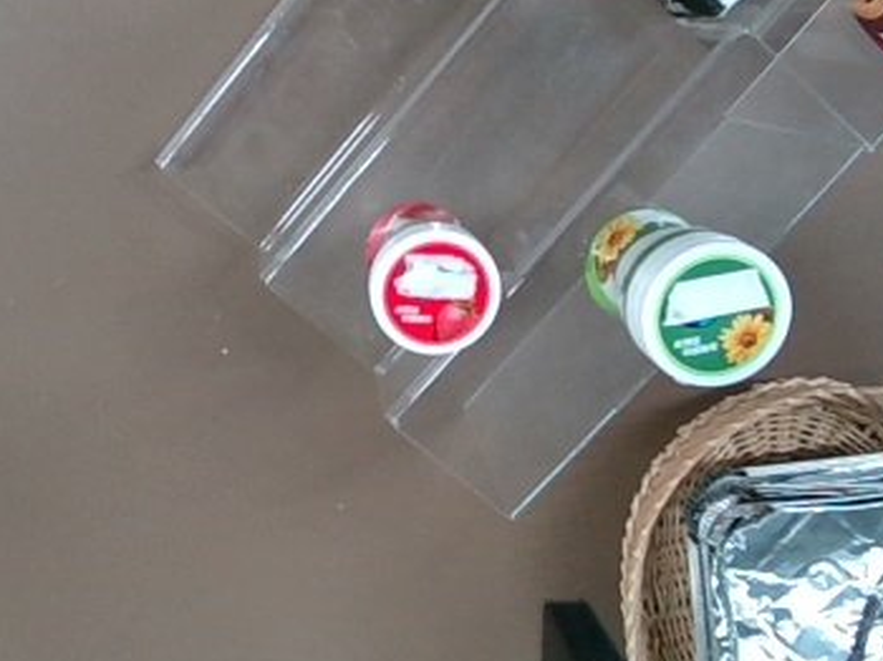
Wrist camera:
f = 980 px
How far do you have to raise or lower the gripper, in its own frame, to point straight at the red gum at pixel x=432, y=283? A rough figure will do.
up 18 millimetres
